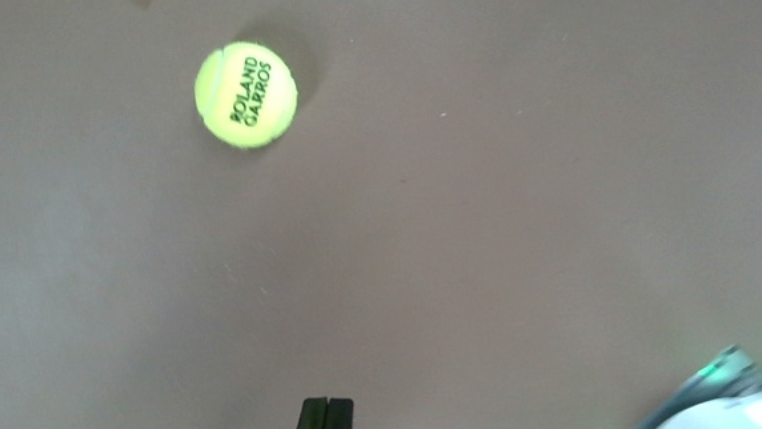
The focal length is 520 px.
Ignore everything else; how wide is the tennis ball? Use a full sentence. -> From the image, the width of the tennis ball is estimated at 2.6 inches.
